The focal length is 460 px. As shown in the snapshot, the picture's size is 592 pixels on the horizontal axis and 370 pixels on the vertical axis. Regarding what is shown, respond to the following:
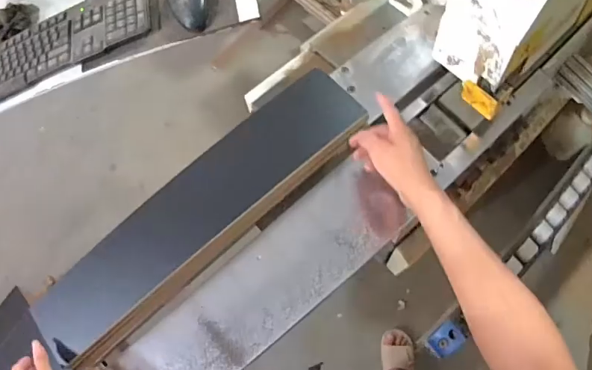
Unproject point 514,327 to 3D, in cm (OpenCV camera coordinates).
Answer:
(21.4, 13.3, 39.3)

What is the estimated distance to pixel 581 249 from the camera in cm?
150.1

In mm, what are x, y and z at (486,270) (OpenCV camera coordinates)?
(197, 83, 438)

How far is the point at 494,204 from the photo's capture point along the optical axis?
5.995 ft

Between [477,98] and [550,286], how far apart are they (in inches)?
48.93

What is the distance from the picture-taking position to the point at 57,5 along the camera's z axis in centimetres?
76.2

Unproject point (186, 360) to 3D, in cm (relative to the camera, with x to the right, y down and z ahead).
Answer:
(-15.7, 24.9, 61.1)

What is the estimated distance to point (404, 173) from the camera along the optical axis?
51.5 centimetres

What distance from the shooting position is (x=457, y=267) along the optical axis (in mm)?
471

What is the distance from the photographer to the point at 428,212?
49.8cm

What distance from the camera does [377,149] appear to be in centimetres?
54.8

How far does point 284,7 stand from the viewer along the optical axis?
186.1 cm

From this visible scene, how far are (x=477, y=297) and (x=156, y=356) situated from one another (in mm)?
454

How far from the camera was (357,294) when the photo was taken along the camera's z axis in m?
1.568
